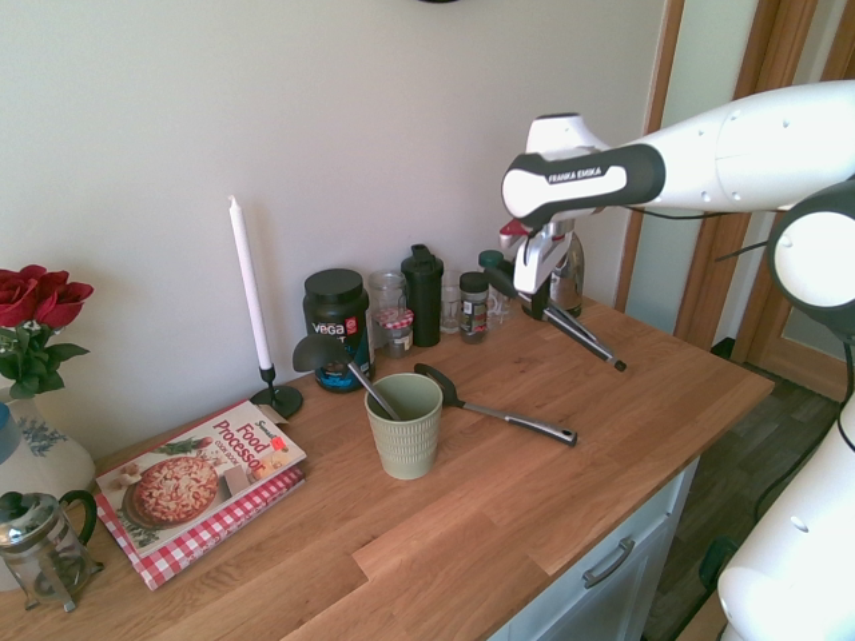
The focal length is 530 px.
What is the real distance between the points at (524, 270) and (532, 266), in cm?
1.5
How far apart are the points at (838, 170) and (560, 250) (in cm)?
49.3
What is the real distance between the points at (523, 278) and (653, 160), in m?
0.318
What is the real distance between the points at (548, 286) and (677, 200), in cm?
38.7
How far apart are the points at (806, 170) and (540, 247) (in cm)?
39.7
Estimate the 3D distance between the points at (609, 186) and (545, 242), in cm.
24.6
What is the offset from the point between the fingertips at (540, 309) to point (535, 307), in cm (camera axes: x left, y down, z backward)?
1.1, -0.2, 0.6
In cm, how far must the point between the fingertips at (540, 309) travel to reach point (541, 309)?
1.3
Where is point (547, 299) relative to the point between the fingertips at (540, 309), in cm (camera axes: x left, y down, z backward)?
-0.8, -1.6, 1.6
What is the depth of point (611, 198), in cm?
58.1
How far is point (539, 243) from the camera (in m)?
0.799
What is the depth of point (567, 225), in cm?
82.6
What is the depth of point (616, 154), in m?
0.560
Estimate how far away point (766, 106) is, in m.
0.457
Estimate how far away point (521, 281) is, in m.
0.826
